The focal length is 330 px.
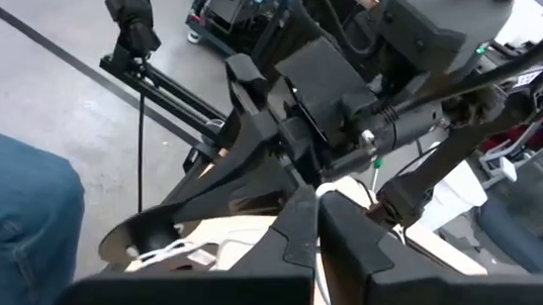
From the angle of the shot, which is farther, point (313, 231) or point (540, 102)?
point (540, 102)

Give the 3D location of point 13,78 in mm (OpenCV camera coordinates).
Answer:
(-1110, -321, 1445)

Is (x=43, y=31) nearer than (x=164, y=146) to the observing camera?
No

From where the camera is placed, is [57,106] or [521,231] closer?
[57,106]

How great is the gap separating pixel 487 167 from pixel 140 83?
3335 millimetres

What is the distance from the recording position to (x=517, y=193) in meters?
2.042

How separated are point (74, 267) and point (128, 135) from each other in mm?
1005

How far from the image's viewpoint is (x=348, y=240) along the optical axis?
0.233ft

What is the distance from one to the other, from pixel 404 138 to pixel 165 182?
1.365 m

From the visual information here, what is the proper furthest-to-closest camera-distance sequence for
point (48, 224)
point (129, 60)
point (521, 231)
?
point (521, 231) → point (129, 60) → point (48, 224)

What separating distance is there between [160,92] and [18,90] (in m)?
1.162

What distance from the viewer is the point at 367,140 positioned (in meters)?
0.193

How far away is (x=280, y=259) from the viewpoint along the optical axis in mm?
62

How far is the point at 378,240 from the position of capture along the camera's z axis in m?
0.069

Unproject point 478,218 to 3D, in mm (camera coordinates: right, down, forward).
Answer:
(1215, 389, 1858)

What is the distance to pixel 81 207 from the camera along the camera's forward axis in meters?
0.571

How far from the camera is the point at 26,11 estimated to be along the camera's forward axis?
5.827 feet

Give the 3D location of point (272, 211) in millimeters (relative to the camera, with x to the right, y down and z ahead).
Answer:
(1, 39, 216)

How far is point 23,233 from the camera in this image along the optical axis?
500 millimetres

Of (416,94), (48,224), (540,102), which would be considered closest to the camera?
(416,94)

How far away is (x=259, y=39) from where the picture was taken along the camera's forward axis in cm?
242.7

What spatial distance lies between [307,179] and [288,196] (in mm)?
19

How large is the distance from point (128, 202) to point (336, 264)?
1372mm
